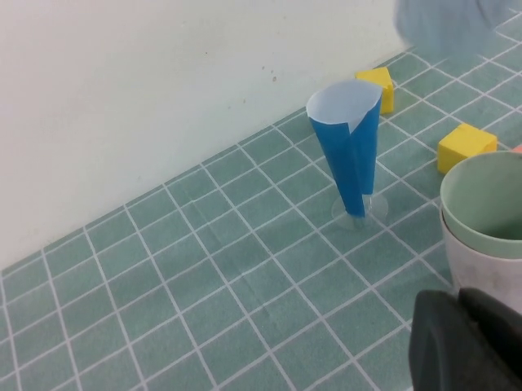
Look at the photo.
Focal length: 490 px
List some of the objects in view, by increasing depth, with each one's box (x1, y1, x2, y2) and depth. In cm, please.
- blue paper cone: [307, 79, 383, 217], 39.9 cm
- yellow block: [437, 124, 498, 174], 44.7 cm
- clear plastic stand: [331, 195, 388, 231], 46.5 cm
- yellow block: [356, 68, 394, 114], 54.9 cm

